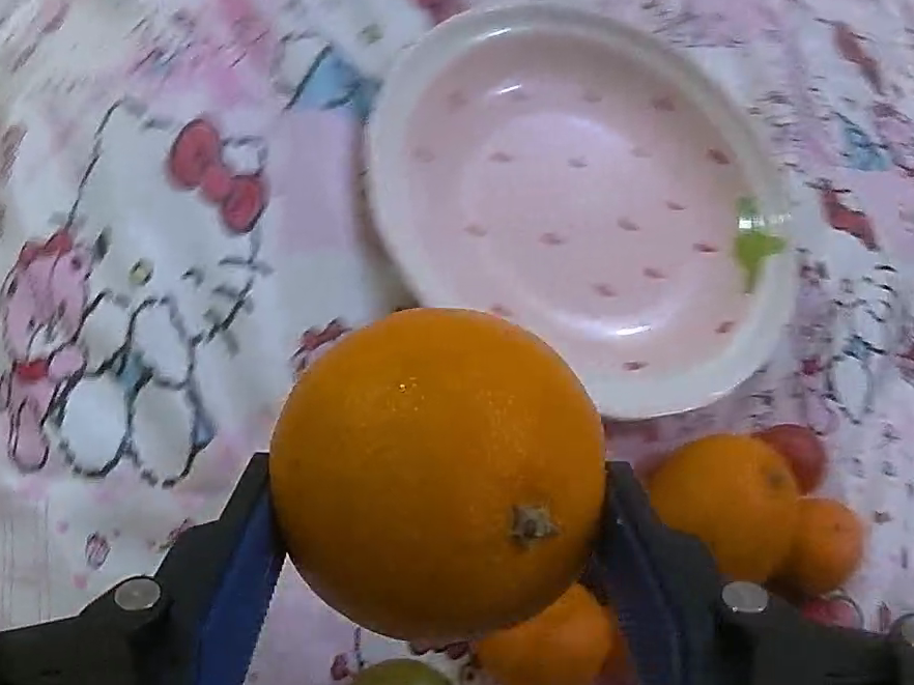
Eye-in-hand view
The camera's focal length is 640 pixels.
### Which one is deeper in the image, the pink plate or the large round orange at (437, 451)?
The pink plate, I'd say.

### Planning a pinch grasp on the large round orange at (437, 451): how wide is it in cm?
roughly 5.5 centimeters

